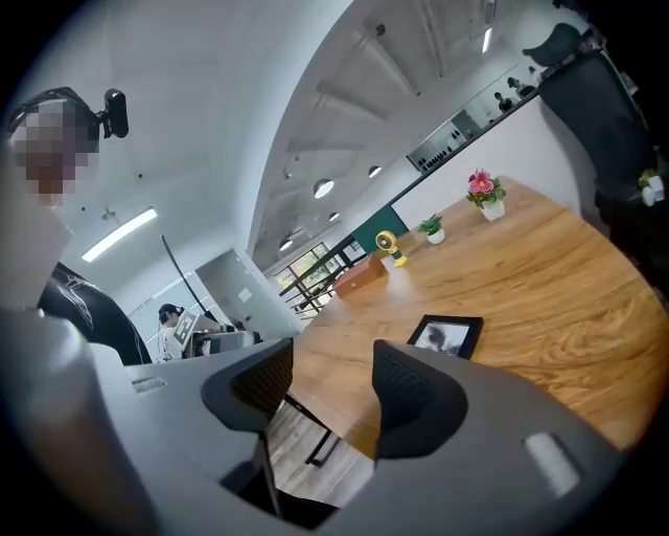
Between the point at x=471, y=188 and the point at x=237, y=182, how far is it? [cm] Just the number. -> 266.6
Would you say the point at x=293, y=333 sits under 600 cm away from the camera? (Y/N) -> Y
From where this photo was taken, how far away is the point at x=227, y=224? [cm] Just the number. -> 299.0
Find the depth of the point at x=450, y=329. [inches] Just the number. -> 8.2
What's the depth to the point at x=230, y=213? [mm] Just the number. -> 2786
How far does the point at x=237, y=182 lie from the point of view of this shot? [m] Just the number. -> 2.012
